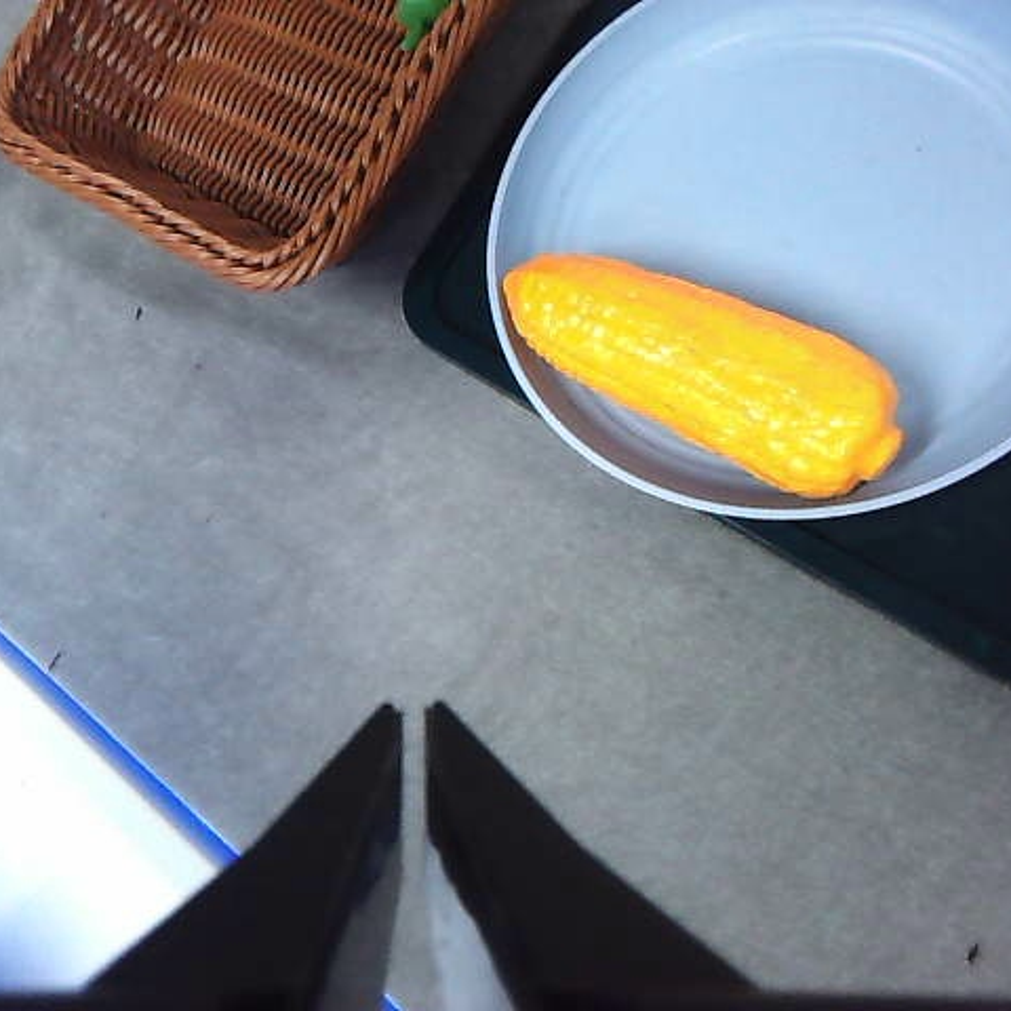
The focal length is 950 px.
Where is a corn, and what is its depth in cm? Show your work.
Location: (704, 369)
Endpoints: (517, 268), (893, 456)
Span in pixels = sqrt((893 - 517)^2 + (456 - 268)^2) = 420 px
Actual span: about 13.6 cm
Depth = focal length * actual span / span in pixels = 950 * 13.6 / 420 = 30.8 cm
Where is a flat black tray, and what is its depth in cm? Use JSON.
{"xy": [961, 569], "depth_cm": 29.2}
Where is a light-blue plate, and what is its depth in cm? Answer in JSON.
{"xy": [816, 127], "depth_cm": 33.5}
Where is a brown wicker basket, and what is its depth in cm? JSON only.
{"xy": [226, 104], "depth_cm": 42.9}
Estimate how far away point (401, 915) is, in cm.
33.3
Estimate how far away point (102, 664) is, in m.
0.40
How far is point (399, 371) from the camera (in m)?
0.38
